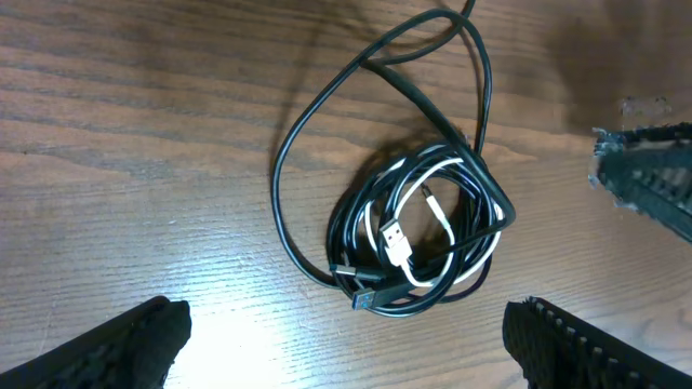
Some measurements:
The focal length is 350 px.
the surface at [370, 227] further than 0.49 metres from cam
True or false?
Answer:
false
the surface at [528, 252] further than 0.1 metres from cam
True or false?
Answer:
true
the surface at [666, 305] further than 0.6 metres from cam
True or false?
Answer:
false
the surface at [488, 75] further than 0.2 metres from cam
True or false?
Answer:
true
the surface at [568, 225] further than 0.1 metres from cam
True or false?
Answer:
true
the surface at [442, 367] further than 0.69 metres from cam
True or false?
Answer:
false
